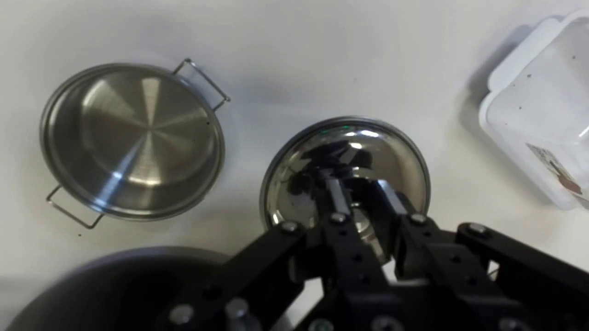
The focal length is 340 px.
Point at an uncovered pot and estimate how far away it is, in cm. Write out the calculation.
Pixel: (134, 138)
Endpoints: (132, 64), (132, 218)
Size in the image = 218 - 64 = 154 px
True size: about 10.2 cm
Depth = focal length * true size / size in the image = 340 * 10.2 / 154 = 22.5 cm
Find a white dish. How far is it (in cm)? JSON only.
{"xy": [538, 105], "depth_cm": 25.9}
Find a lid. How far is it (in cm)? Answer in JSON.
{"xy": [391, 158], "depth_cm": 19.0}
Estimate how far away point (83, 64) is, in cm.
21.2
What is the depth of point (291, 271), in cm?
11.7
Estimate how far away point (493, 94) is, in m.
0.234
